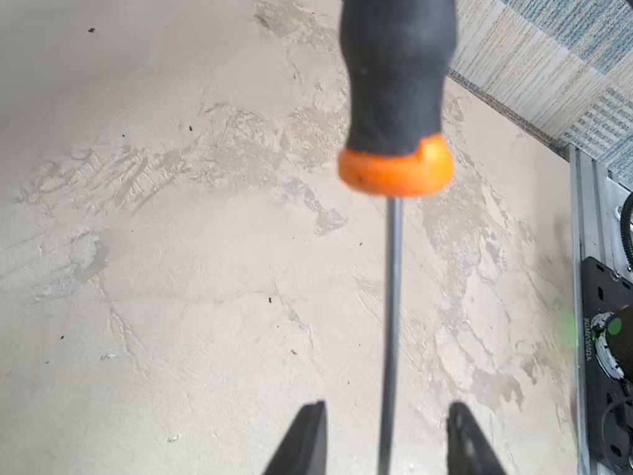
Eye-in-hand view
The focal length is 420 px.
Q: Looking at this photo, what's the depth of the point at x=76, y=201?
[A] 58.6 cm
[B] 28.9 cm
[C] 14.2 cm
A: [B]
Q: Looking at this photo, what's the depth of the point at x=585, y=220?
[A] 24.2 cm
[B] 47.1 cm
A: [B]
Q: Looking at this photo, what's the depth of the point at x=299, y=258?
[A] 66.6 cm
[B] 31.8 cm
[C] 139.2 cm
[D] 15.2 cm
A: [B]
